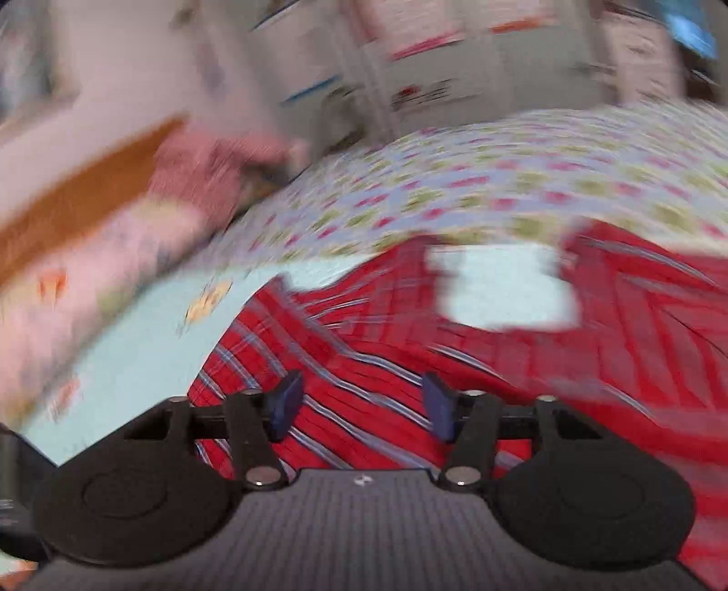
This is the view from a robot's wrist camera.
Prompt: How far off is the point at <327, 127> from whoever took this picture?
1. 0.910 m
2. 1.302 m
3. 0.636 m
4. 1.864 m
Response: 4

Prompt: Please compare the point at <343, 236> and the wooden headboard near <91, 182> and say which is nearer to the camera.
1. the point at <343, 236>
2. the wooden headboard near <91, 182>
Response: 1

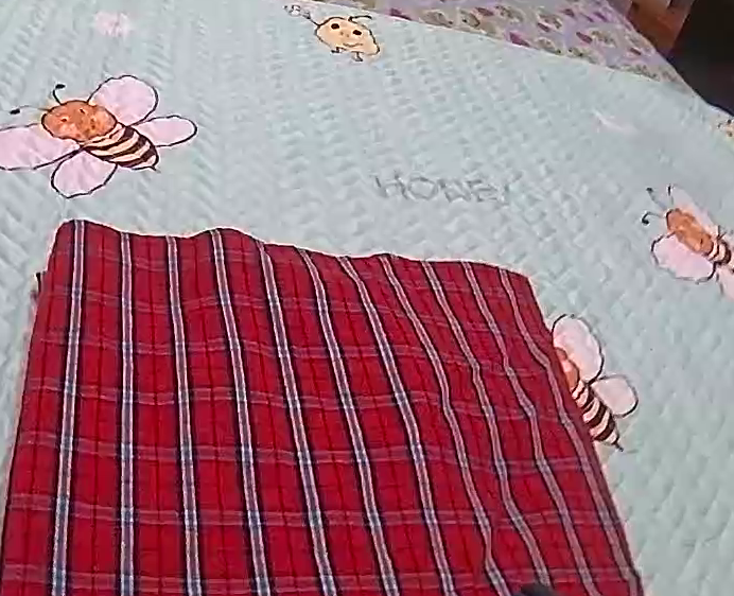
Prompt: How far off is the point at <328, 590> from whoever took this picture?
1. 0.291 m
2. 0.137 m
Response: 1

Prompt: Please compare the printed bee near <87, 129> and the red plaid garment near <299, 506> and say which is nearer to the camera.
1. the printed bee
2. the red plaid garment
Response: 2

